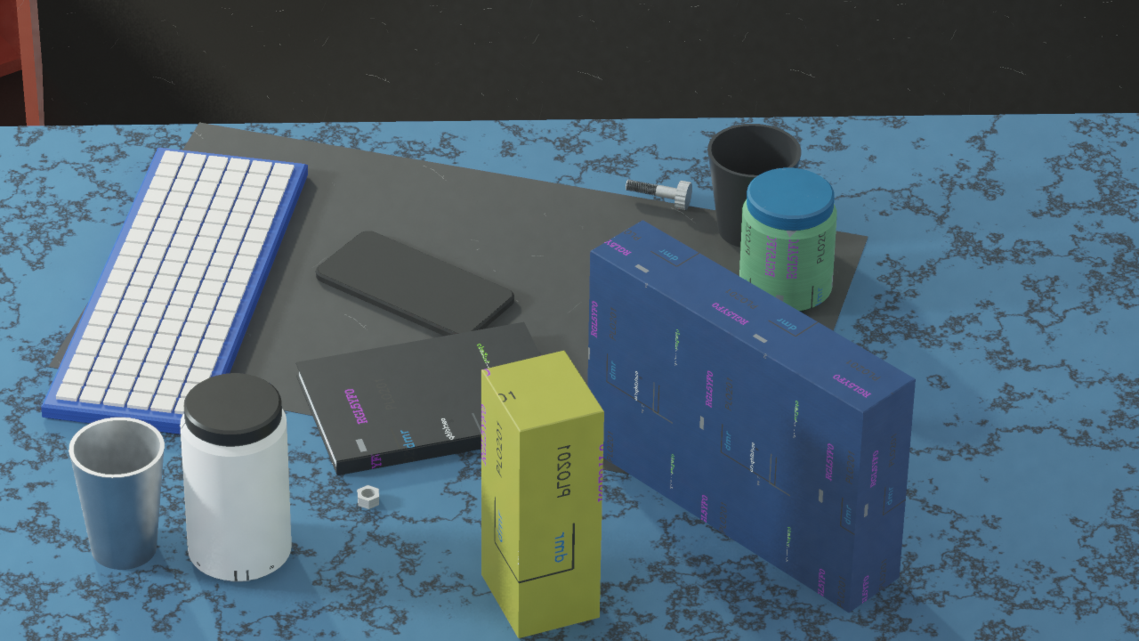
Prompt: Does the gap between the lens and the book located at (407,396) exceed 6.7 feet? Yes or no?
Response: yes

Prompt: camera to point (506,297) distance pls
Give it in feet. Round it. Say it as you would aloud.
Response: eleven feet

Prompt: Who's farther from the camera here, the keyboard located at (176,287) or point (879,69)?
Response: point (879,69)

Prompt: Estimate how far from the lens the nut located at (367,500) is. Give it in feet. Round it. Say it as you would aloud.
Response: ten feet

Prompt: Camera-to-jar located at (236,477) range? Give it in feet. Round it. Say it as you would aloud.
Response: ten feet

